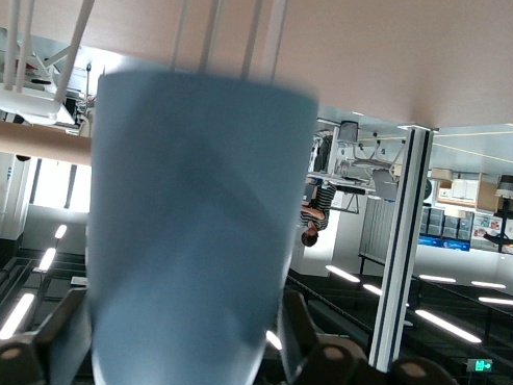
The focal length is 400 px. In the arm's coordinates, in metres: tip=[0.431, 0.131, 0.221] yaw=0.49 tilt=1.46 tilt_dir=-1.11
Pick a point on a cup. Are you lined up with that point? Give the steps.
Cup: at (198, 232)
Spot straight below the gripper: above the picture
Gap right in the picture ≈ 0.001 m
Gap up in the picture ≈ 0.056 m, after correcting for the viewing angle (in raw pixels, the point is below the landing spot)
Picture right, in the arm's axes = (cos(yaw), sin(yaw)) = (cos(0.49), sin(0.49)) = (0.882, 0.471)
Picture up, in the arm's axes = (-sin(yaw), cos(yaw)) = (-0.471, 0.882)
Move = gap right × picture right + gap up × picture up = 0.001 × (0.882, 0.471) + 0.056 × (-0.471, 0.882) = (-0.025, 0.050) m
Target = tip + move = (0.431, 0.131) + (-0.025, 0.050) = (0.406, 0.181) m
Length of the move = √((-0.025)² + 0.050²) = 0.056 m
Lined up (within 0.02 m)? 0.056 ≥ 0.02, so no
